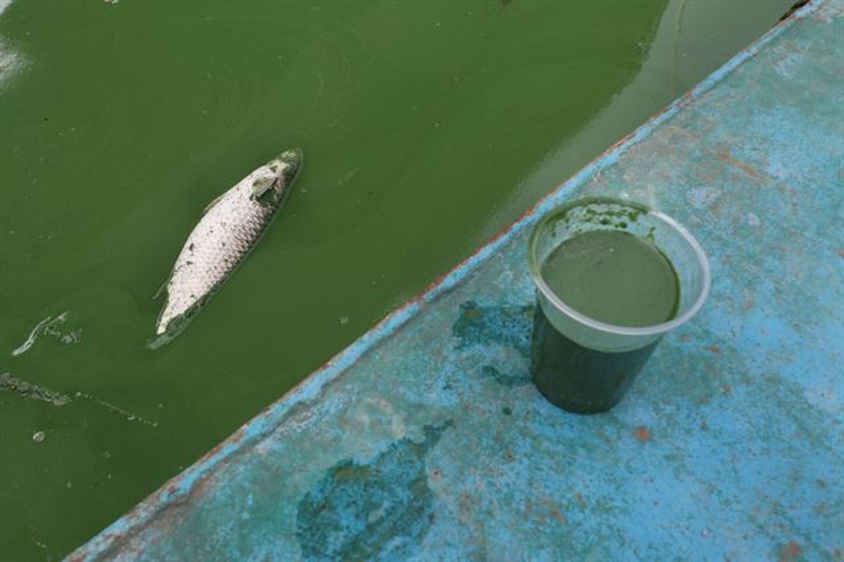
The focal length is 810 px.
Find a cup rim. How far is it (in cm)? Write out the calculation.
Location: (594, 321)
Edge pixels: (528, 243), (707, 296)
Size in the image = √((707 − 528)² + (296 − 243)²) = 187 px
Real size ≈ 8.7 cm
Depth = focal length × real size ÷ size in the image = 810 × 8.7 ÷ 187 = 37.7 cm
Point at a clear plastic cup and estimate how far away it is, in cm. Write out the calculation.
Location: (591, 342)
Edge pixels: (565, 408), (644, 207)
Size in the image = √((644 − 565)² + (408 − 207)²) = 216 px
Real size ≈ 10.8 cm
Depth = focal length × real size ÷ size in the image = 810 × 10.8 ÷ 216 = 40.5 cm
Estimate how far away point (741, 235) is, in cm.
51.8
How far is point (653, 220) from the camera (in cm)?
40.6
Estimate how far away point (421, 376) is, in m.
0.467
